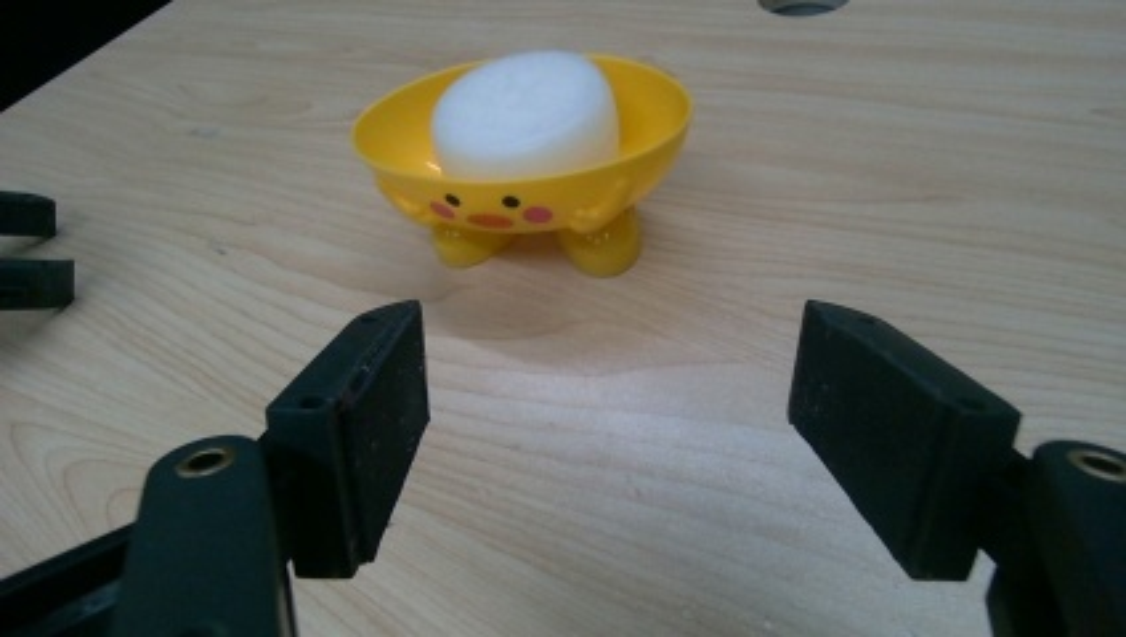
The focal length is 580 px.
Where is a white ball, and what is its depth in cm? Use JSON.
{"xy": [527, 112], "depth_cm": 18.9}
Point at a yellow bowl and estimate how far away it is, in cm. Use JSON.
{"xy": [572, 205], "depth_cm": 18.7}
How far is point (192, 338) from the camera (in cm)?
25.0
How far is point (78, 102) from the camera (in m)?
0.432
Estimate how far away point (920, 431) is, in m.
0.073
